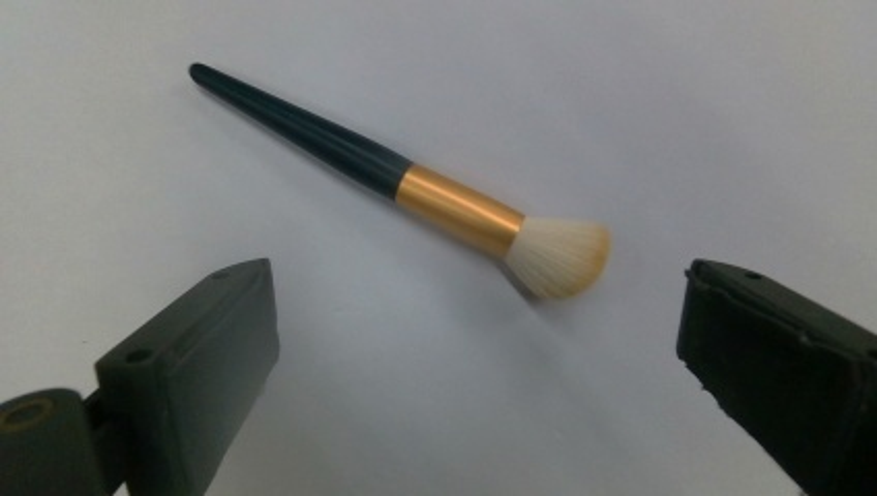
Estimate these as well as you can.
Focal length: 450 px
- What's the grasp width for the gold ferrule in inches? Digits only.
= 0.7
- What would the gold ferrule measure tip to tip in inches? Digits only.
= 1.8
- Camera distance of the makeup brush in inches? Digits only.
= 5.9
